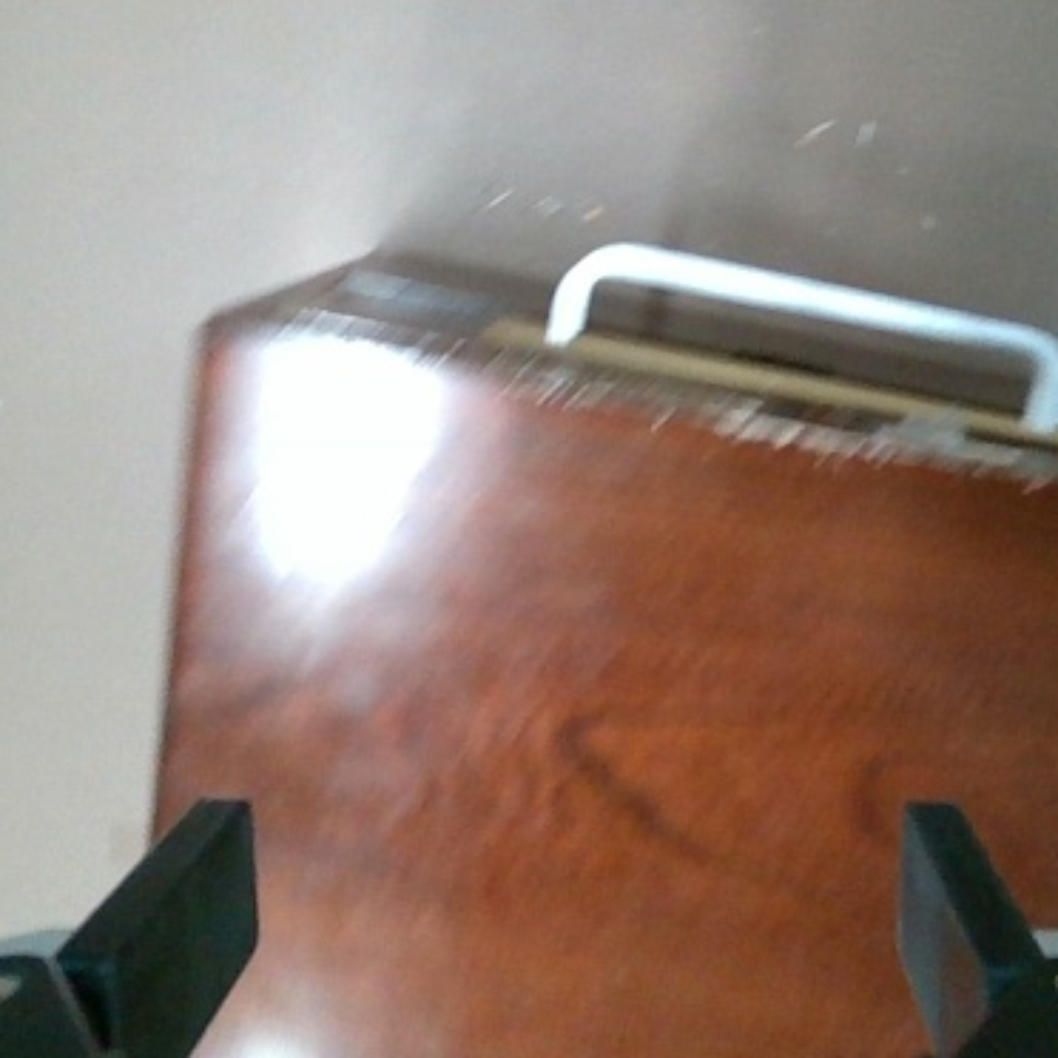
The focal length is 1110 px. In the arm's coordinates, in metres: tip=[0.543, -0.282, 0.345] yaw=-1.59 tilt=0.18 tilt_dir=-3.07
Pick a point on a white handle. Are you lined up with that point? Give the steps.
White handle: pixel (624, 263)
Going straight down, the gripper lands at: (596, 521)
Error right in the picture: about 0.009 m
Error up in the picture: about 0.064 m
Picture right, in the arm's axes = (cos(yaw), sin(yaw)) = (cos(-1.59), sin(-1.59)) = (-0.019, -1.000)
Picture up, in the arm's axes = (-sin(yaw), cos(yaw)) = (1.000, -0.019)
Move = error right * picture right + error up * picture up = 0.009 * (-0.019, -1.000) + 0.064 * (1.000, -0.019) = (0.064, -0.010) m
Target = tip + move = (0.543, -0.282) + (0.064, -0.010) = (0.607, -0.292) m
Length of the move = sqrt(0.064^2 + (-0.010)^2) = 0.065 m
Lined up (within 0.02 m)? 0.065 >= 0.02, so no
